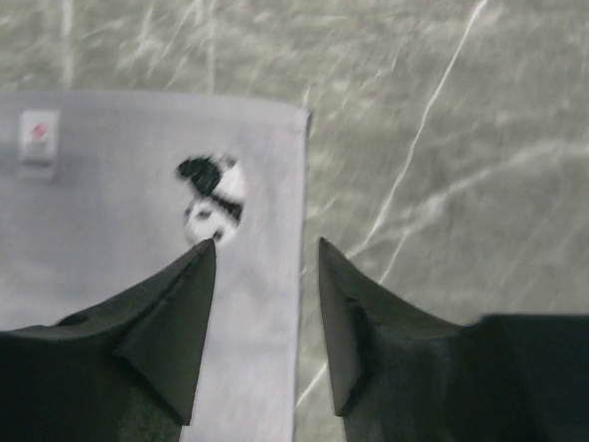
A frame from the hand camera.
The grey towel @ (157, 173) is located 154 mm from the end effector's fingertips.
Lining my fingers up with the stitched black-and-white panda takes a sideways move of 39 mm left.
To bring the tool in line with the small white label @ (38, 124), nudge it left.
The axial distance from the jaws to the stitched black-and-white panda is 102 mm.
